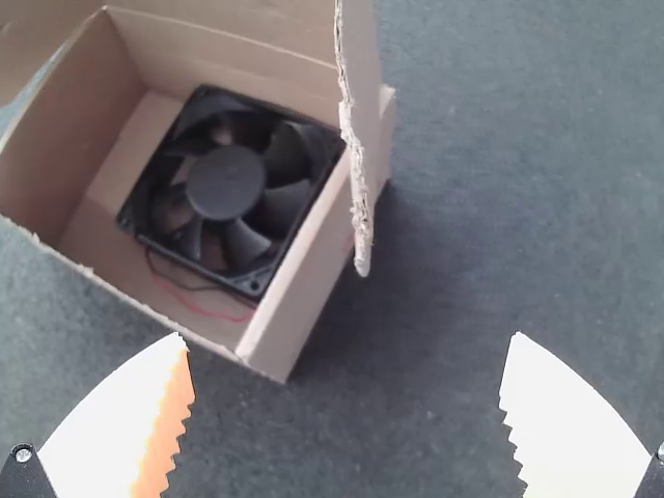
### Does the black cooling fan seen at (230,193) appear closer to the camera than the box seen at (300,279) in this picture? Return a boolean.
False

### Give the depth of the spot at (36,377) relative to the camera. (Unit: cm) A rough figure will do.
The spot at (36,377) sits about 29 cm away.

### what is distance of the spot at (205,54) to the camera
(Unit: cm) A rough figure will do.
Estimated at 27 cm.

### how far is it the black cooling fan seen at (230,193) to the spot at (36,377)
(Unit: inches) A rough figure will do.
Around 7 in.

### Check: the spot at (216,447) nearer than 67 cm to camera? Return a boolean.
True

